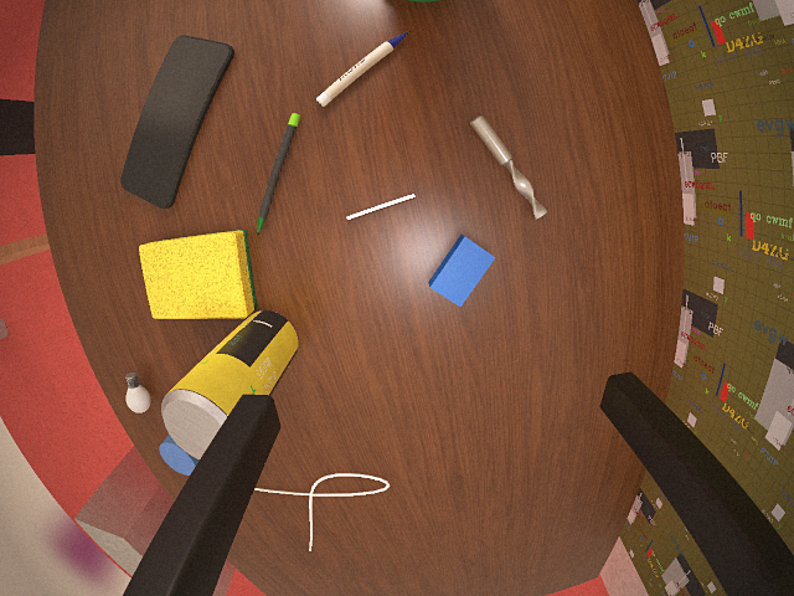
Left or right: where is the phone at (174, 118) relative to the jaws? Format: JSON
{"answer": "left"}
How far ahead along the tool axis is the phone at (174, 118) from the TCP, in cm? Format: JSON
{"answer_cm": 18.4}
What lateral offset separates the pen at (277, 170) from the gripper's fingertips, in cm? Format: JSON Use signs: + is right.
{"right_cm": -10.5}
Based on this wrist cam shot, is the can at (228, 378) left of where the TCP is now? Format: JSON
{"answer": true}
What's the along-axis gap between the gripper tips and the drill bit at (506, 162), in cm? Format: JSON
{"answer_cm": 17.9}
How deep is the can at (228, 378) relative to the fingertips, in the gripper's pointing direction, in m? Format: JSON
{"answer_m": 0.083}
